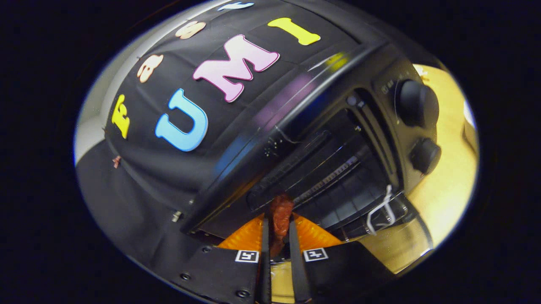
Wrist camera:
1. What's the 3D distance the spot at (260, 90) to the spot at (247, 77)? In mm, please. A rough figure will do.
approx 99 millimetres
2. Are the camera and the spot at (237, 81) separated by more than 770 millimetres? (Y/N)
N
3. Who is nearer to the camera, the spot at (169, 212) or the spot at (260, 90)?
The spot at (260, 90) is the nearer one.
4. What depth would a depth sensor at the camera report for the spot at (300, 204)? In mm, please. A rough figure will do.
The spot at (300, 204) sits about 243 millimetres away.
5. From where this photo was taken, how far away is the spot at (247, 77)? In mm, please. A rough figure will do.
527 millimetres from the camera.
